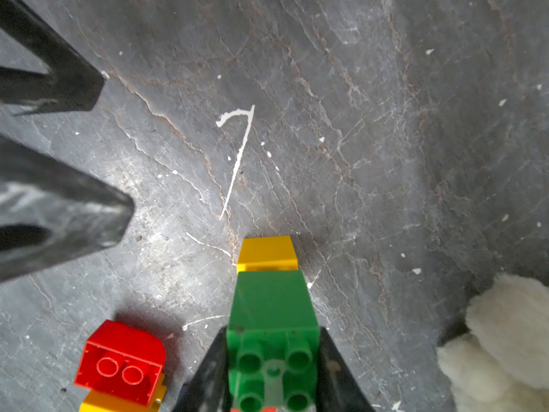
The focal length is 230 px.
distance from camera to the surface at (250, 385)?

7.5 centimetres

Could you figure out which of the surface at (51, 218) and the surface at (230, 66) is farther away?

the surface at (230, 66)

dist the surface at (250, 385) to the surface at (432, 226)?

14.7 centimetres

